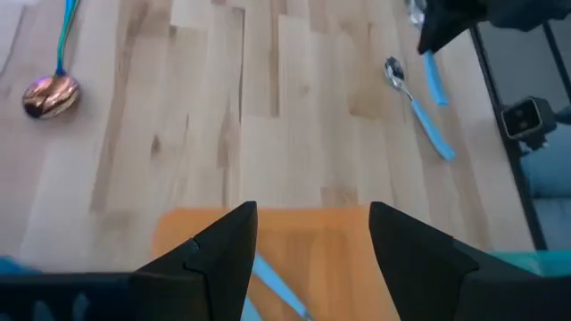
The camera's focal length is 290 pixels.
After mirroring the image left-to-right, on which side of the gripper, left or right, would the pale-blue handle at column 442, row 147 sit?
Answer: left
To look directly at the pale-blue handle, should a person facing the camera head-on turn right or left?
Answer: left
